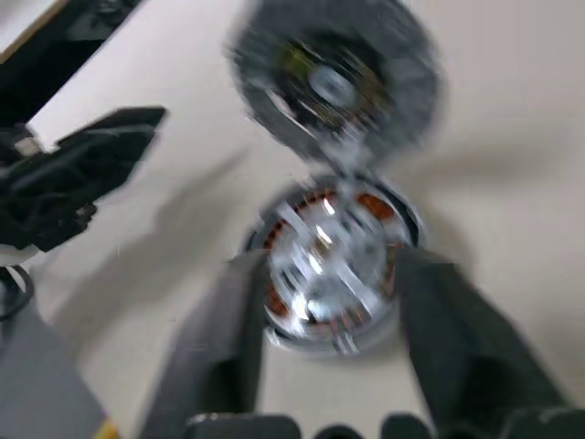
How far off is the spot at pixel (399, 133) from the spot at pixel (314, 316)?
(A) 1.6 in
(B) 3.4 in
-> (B) 3.4 in
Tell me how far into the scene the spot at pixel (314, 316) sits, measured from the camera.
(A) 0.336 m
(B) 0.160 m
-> (B) 0.160 m
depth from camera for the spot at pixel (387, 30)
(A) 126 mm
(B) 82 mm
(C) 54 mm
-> (A) 126 mm
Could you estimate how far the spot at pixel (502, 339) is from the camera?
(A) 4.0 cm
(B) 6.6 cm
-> (B) 6.6 cm
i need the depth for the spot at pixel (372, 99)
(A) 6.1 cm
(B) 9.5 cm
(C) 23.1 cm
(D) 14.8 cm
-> (D) 14.8 cm
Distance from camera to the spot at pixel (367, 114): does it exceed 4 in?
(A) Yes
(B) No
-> (A) Yes
